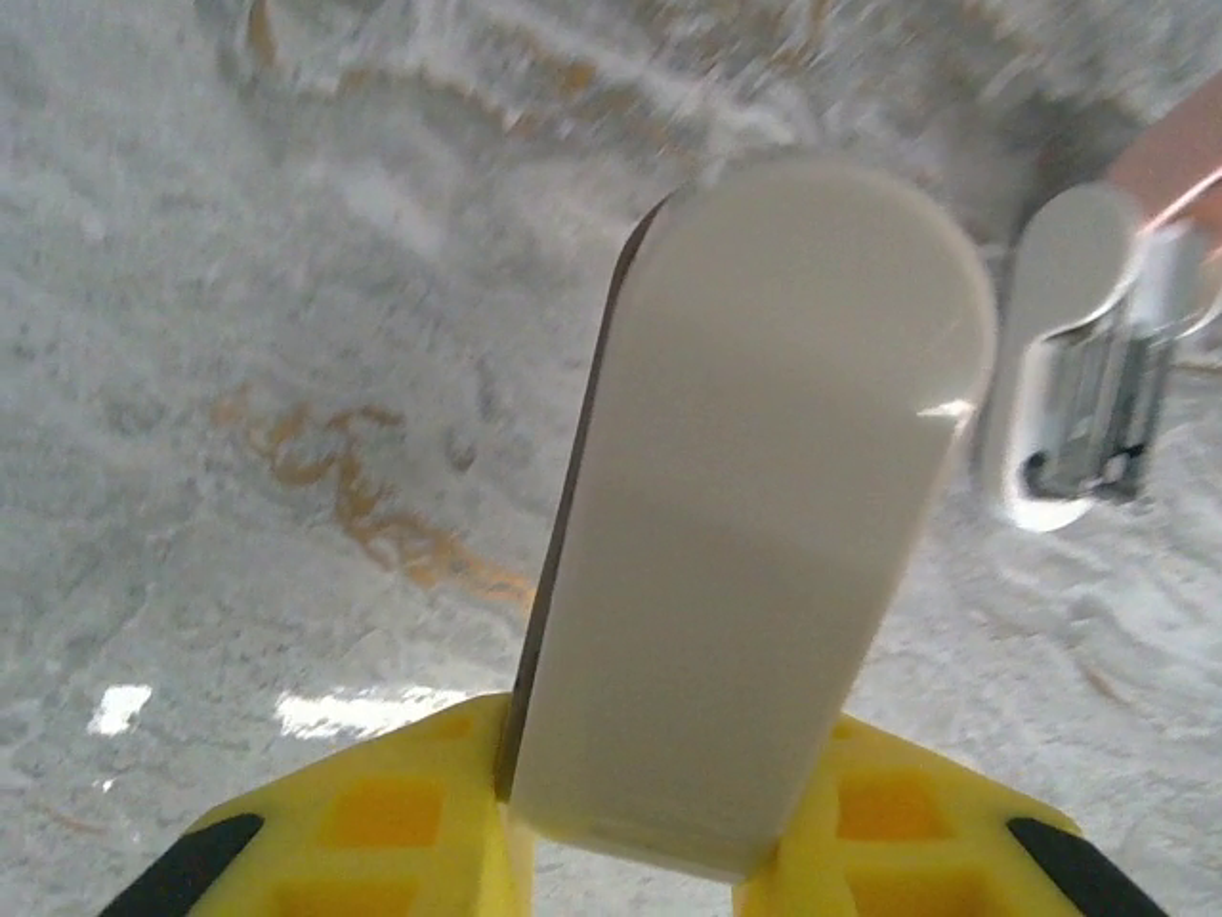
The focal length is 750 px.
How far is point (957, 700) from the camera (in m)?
0.17
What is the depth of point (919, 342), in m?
0.04
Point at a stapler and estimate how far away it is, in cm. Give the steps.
Position in the image: (1083, 365)
Edge pixels: (1056, 528), (1157, 122)
Size in pixels = √((1157 - 1056)² + (528 - 122)²) = 418 px
Physical size ≈ 7.8 cm
Depth = focal length · physical size / size in pixels = 750 · 7.8 / 418 = 14.0 cm
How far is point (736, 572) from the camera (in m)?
0.05
